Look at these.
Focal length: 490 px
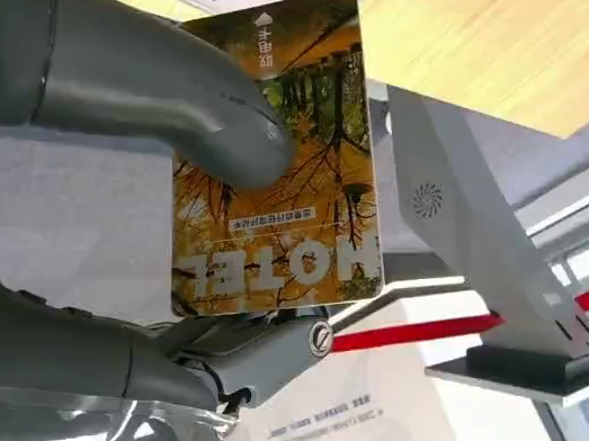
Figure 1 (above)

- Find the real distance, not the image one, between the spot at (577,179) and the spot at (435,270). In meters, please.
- The spot at (577,179) and the spot at (435,270) are 1.03 m apart.
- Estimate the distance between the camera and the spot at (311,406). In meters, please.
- Relative to the camera, the spot at (311,406) sits at a depth of 3.47 m.
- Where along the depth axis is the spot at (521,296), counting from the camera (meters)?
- The camera sees the spot at (521,296) at a depth of 1.07 m.
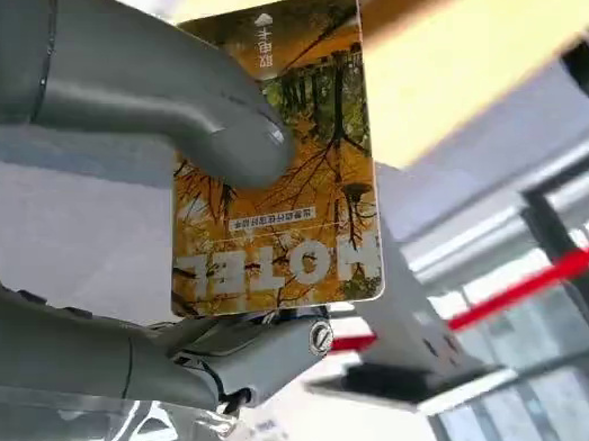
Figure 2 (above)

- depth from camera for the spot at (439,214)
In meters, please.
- Measured from the camera, the spot at (439,214) is 3.20 m away.
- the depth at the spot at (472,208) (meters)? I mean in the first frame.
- From where the picture was taken, the spot at (472,208) is about 1.17 m away.
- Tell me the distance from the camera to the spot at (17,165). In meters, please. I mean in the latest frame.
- The spot at (17,165) has a depth from the camera of 1.47 m.
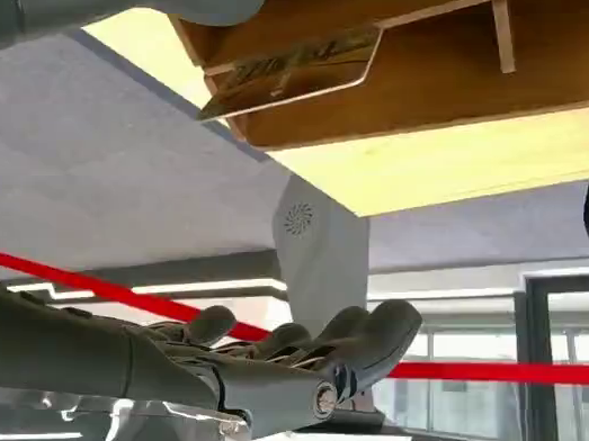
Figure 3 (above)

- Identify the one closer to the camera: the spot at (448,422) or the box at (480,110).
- Depth-wise, of the spot at (448,422) and the box at (480,110), the nearer is the box at (480,110).
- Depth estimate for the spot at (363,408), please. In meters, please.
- The spot at (363,408) has a depth from the camera of 1.16 m.
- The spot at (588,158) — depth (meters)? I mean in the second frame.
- From the lens, the spot at (588,158) is about 2.96 m away.
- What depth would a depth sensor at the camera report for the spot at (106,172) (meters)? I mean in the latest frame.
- The spot at (106,172) is at a depth of 2.39 m.
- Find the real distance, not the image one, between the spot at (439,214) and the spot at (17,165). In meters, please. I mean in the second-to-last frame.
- The spot at (17,165) lies at a distance from the spot at (439,214) of about 2.50 m.
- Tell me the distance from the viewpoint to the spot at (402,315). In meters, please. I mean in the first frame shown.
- Seen from the camera, the spot at (402,315) lies at a depth of 3.04 m.
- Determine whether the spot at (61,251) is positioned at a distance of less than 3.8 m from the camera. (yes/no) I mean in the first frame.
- Yes
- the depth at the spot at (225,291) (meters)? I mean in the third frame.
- Measured from the camera, the spot at (225,291) is 3.38 m away.
